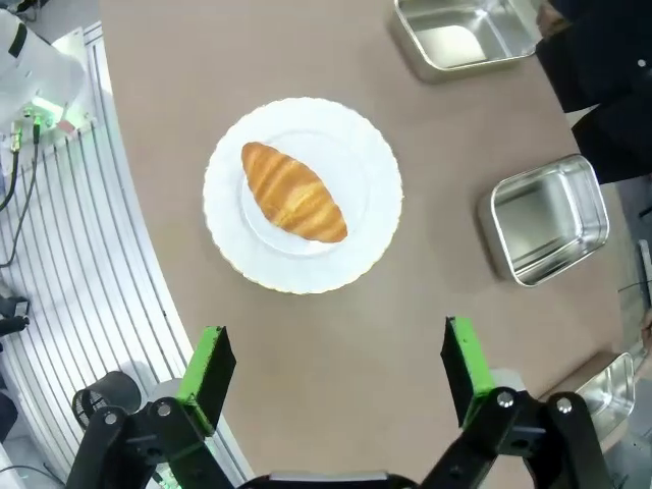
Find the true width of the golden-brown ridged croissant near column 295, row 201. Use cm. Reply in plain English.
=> The width across the golden-brown ridged croissant near column 295, row 201 works out to 6.7 cm.
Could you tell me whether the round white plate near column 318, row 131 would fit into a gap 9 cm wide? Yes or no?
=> no
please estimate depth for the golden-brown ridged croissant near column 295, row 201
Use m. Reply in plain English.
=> The golden-brown ridged croissant near column 295, row 201 has a depth from the camera of 0.365 m.
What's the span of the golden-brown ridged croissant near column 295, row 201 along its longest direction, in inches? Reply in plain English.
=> The span of the golden-brown ridged croissant near column 295, row 201 along its longest direction is 5.0 in.
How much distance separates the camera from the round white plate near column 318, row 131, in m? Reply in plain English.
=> Seen from the camera, the round white plate near column 318, row 131 lies at a depth of 0.408 m.
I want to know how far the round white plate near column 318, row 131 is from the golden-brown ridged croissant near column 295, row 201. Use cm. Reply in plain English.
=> The segment joining the round white plate near column 318, row 131 and the golden-brown ridged croissant near column 295, row 201 has a length of 9.9 cm.
